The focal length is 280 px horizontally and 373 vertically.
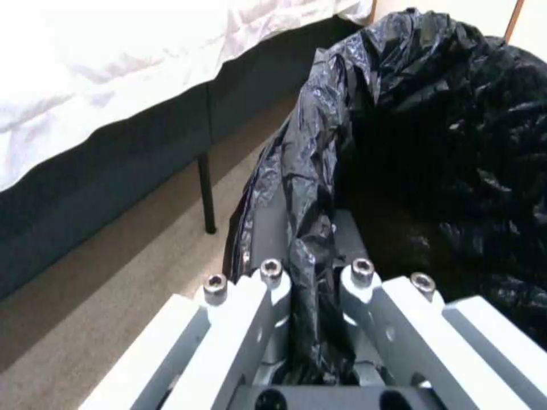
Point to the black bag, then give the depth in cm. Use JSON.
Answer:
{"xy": [310, 228], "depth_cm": 10.1}

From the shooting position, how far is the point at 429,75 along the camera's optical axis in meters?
0.159

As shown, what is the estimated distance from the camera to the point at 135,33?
0.330 m

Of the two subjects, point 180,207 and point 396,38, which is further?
point 180,207

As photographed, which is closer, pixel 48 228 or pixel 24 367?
pixel 48 228

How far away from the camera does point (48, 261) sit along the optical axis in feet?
1.196

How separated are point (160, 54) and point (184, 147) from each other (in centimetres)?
17.1

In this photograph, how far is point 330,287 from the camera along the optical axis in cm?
9.3

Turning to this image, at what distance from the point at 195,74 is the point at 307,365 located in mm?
401

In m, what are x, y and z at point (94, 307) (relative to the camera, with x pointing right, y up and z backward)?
(-0.361, -0.158, -0.557)

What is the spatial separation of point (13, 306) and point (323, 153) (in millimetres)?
702

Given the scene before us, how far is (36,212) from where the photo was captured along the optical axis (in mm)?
331

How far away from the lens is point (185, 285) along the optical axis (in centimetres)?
60.9

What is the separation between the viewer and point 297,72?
2.736 feet

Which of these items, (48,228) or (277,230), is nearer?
(277,230)

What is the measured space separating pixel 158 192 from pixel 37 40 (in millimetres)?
550

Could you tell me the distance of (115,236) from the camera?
0.678 m

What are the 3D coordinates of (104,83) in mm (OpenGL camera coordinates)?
(-197, 105, -323)
